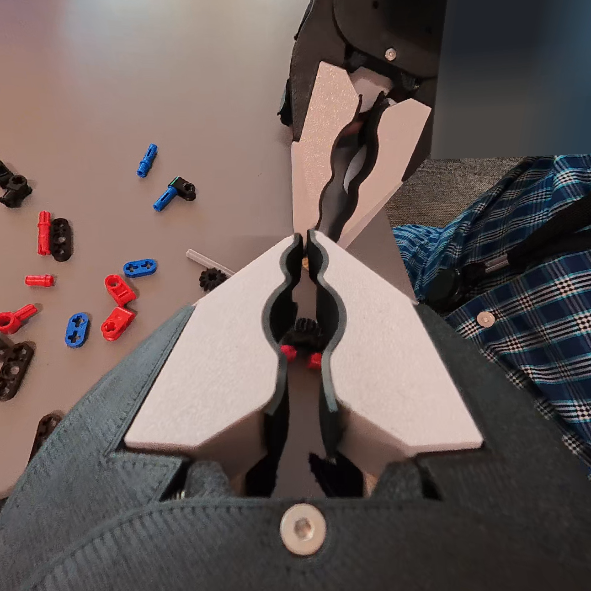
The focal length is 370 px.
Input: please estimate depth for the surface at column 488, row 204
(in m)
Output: 0.284 metres
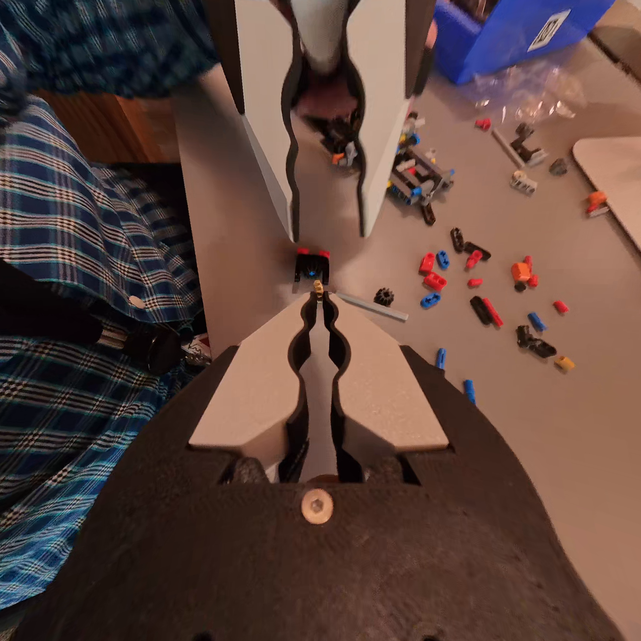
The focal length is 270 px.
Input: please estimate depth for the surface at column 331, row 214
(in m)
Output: 0.227 metres
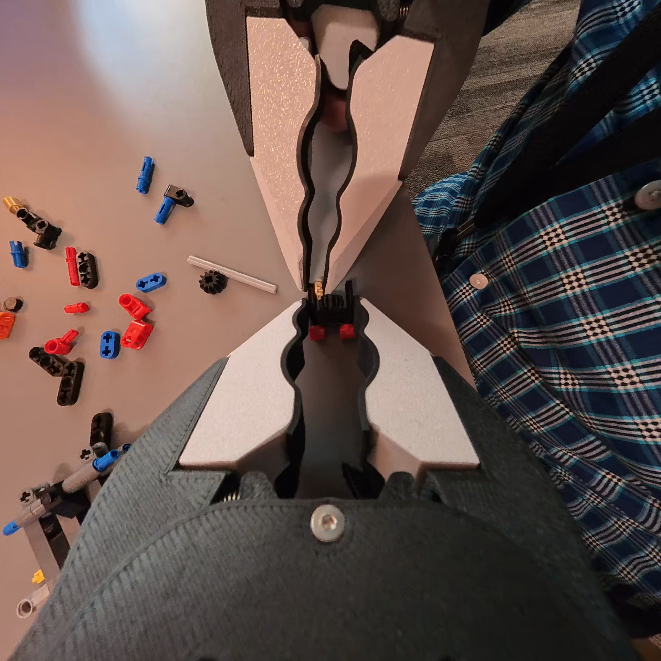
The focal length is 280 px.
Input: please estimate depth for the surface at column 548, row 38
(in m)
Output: 1.166 metres
